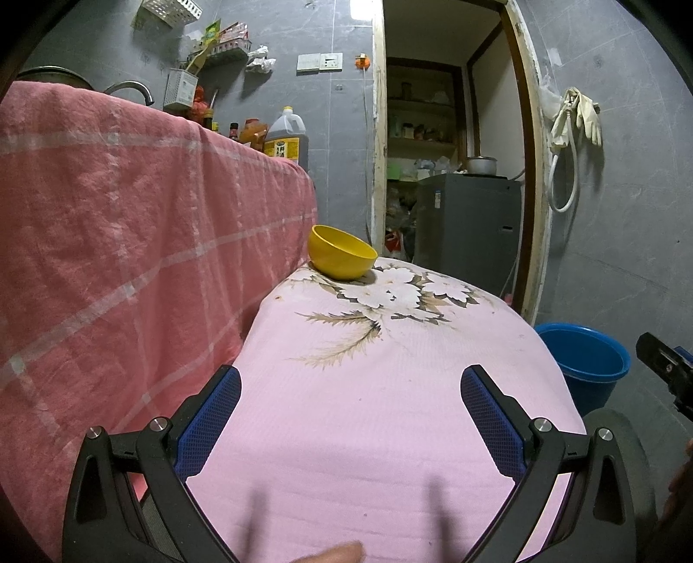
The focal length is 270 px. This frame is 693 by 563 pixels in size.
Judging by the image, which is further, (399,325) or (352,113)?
(352,113)

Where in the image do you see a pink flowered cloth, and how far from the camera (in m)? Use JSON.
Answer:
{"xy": [390, 390], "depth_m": 0.223}

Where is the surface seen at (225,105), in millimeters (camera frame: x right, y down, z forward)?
(-482, -731, 775)

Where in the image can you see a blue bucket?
(585,364)

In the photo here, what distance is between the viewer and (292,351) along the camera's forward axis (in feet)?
0.889

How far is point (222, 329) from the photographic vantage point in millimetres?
293

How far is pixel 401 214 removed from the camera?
181.1 cm

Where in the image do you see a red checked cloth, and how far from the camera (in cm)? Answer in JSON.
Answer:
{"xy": [130, 217], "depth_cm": 13.8}

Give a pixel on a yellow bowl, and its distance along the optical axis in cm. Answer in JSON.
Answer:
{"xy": [341, 252], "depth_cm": 44.7}

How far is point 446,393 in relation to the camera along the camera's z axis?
21.8cm

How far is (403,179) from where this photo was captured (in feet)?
6.324

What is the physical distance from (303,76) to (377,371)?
3.365 feet

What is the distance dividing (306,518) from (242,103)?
1.148 metres

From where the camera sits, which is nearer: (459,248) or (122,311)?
(122,311)

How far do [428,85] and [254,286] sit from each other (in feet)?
7.821

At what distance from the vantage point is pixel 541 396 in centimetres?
20.2

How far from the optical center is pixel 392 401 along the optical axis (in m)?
0.210

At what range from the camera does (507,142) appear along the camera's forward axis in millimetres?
1258

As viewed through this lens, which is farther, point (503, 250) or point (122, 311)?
point (503, 250)

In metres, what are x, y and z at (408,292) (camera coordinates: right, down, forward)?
(0.112, 0.002, 0.488)

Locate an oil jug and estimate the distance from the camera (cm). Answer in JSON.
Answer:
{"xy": [286, 139], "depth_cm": 68.7}

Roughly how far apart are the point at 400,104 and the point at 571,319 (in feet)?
6.671
